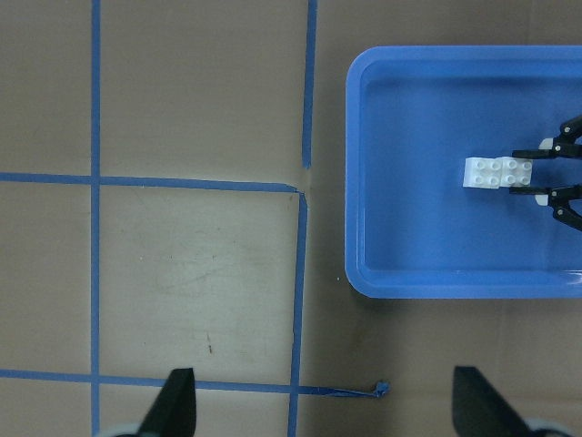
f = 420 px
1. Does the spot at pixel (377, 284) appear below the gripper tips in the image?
No.
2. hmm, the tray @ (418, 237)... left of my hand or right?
Looks like right.
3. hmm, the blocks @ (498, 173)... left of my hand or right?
Looks like right.
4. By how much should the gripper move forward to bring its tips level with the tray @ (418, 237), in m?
0.326 m.
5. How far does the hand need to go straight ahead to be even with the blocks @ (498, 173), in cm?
30.5 cm in the pointing direction.
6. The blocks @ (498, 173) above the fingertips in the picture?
Yes.
